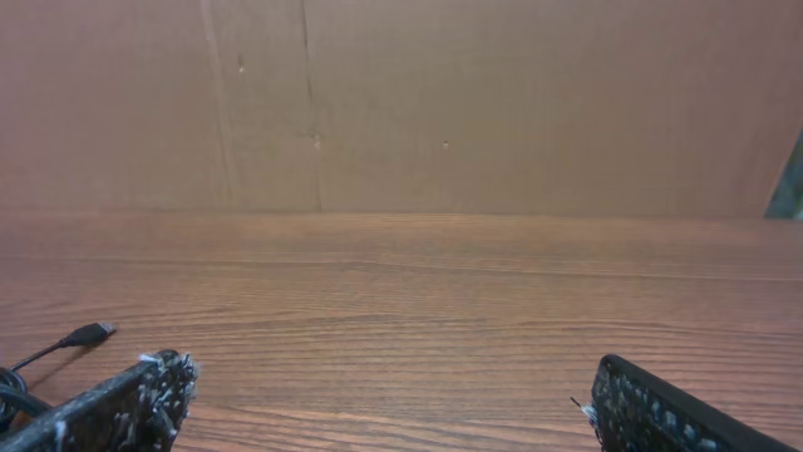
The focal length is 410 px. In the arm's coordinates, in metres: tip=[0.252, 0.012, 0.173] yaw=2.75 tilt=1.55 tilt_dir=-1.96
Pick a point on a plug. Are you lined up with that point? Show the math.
Plug: pixel (83, 334)
Where the gripper would land if it went straight down: below the image
Offset right in the image ≈ -0.296 m
Offset up in the image ≈ 0.219 m
Image right, in the arm's axes = (cos(yaw), sin(yaw)) = (cos(2.75), sin(2.75)) = (-0.924, 0.382)
Image up, in the arm's axes = (-sin(yaw), cos(yaw)) = (-0.382, -0.924)
Move = offset right × image right + offset up × image up = -0.296 × (-0.924, 0.382) + 0.219 × (-0.382, -0.924) = (0.190, -0.315) m
Target = tip + move = (0.252, 0.012) + (0.190, -0.315) = (0.442, -0.303) m
Distance to move = √(0.190² + (-0.315)²) = 0.368 m
Lined up (within 0.02 m)? 0.368 ≥ 0.02, so no
